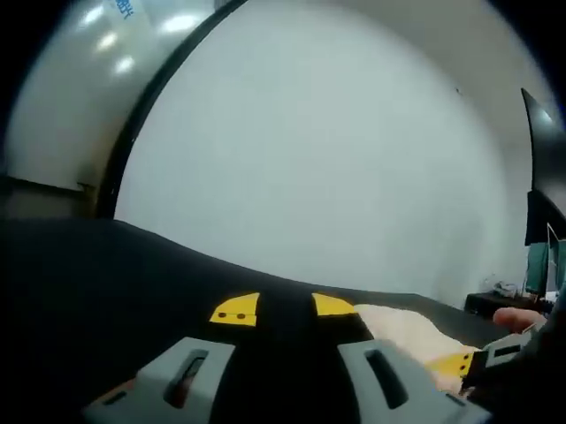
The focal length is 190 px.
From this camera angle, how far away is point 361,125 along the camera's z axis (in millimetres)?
578

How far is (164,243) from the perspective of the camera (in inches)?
16.73

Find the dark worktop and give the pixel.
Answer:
(106, 274)

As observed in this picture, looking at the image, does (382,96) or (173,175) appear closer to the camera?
(173,175)

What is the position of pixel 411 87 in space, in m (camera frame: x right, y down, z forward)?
(0.645, -0.654, 0.639)

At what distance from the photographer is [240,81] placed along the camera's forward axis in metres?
0.50

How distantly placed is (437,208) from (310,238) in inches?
24.39

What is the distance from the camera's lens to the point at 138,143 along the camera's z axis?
0.43 m

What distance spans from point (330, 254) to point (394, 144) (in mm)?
487

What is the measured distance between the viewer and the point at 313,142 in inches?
21.51

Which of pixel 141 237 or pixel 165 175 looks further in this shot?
pixel 165 175

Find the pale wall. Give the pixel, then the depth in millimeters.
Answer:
(336,159), 559 millimeters

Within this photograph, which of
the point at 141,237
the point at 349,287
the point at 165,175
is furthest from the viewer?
the point at 349,287

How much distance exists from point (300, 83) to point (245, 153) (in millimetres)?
329

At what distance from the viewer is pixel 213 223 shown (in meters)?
0.49

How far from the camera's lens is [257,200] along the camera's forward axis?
0.52 metres

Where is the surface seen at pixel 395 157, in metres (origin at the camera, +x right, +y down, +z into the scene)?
(0.410, -0.210, 0.601)

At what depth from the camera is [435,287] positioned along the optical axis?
654 millimetres

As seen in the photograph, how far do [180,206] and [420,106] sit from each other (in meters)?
1.10
